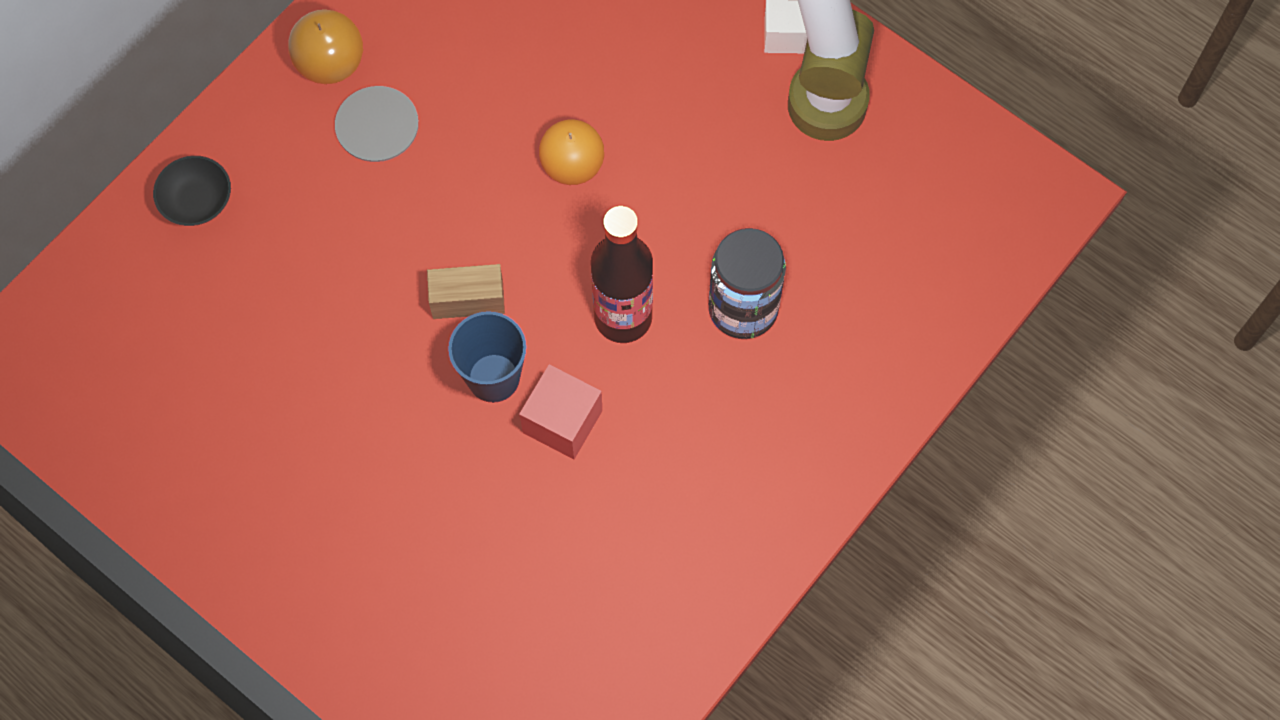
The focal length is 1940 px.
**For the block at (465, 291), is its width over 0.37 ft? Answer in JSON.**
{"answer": false}

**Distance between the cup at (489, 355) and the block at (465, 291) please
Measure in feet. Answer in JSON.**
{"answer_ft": 0.2}

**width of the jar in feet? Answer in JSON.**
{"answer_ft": 0.2}

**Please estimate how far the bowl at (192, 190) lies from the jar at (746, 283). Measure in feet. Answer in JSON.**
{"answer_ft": 2.0}

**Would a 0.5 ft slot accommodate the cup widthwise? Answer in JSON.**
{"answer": true}

